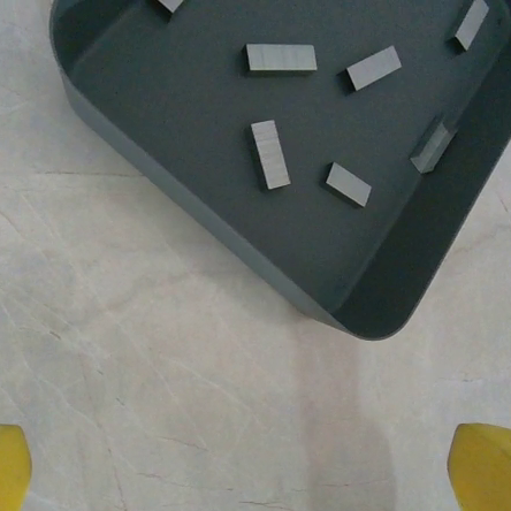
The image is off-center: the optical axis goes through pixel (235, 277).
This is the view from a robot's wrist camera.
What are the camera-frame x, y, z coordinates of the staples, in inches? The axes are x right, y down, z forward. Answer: 0.9, -4.1, 8.4
